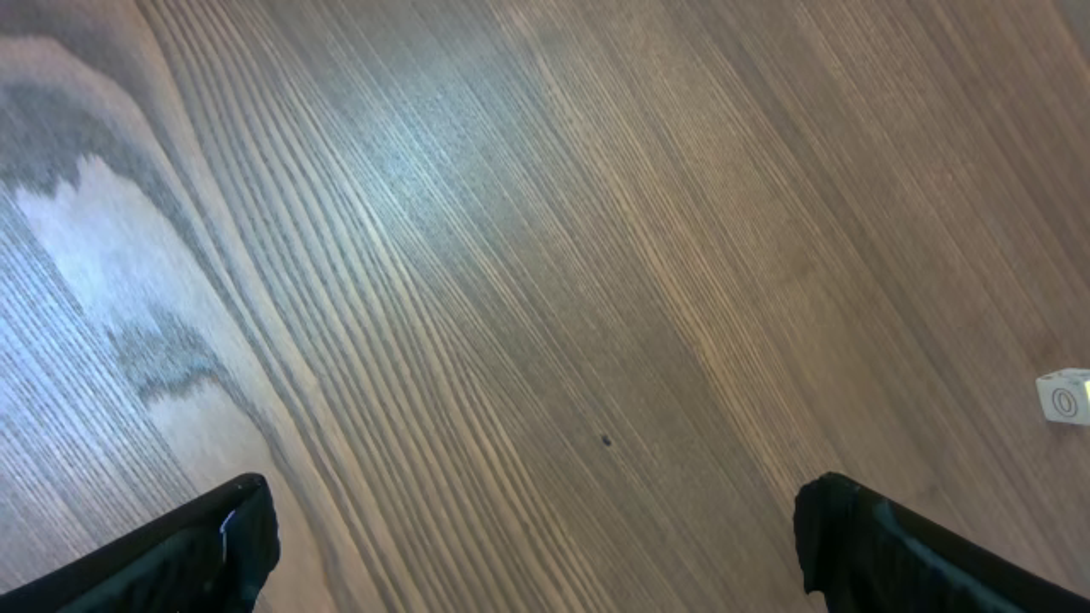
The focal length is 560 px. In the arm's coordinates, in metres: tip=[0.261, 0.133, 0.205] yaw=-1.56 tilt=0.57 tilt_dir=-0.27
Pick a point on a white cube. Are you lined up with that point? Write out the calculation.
White cube: at (1061, 385)
Where the gripper would land: (473, 400)
Offset right in the image ≈ 0.388 m
Offset up in the image ≈ 0.009 m
Image right, in the arm's axes = (cos(yaw), sin(yaw)) = (cos(-1.56), sin(-1.56)) = (0.011, -1.000)
Image up, in the arm's axes = (-sin(yaw), cos(yaw)) = (1.000, 0.011)
Move = offset right × image right + offset up × image up = 0.388 × (0.011, -1.000) + 0.009 × (1.000, 0.011) = (0.013, -0.388) m
Target = tip + move = (0.261, 0.133) + (0.013, -0.388) = (0.274, -0.255) m
Distance to move = √(0.013² + (-0.388)²) = 0.388 m
Lined up (within 0.02 m)? 0.388 ≥ 0.02, so no
